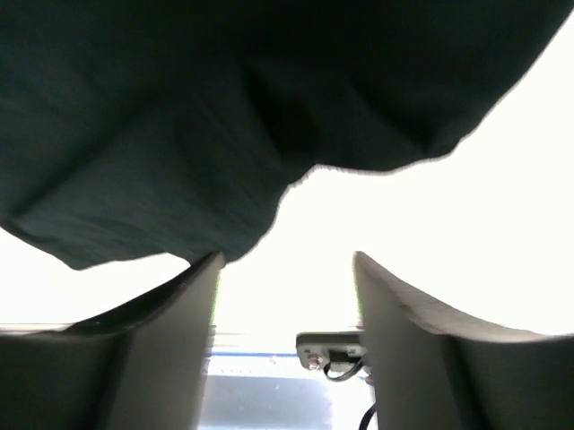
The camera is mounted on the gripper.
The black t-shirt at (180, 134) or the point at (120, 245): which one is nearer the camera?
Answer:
The black t-shirt at (180, 134)
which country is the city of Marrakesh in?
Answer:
Morocco
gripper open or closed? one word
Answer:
Open
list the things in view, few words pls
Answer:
dark cloth, white surface, gripper fingers, small device with cable
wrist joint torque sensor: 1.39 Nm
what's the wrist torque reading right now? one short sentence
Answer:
The wrist joint torque reads 1.39 Nm.
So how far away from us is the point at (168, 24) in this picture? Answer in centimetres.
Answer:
11cm
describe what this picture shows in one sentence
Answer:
A wrist-camera view of crumpled black fabric on a bright white surface, with two dark gripper fingers at the bottom and a small dark device with a cable between them.
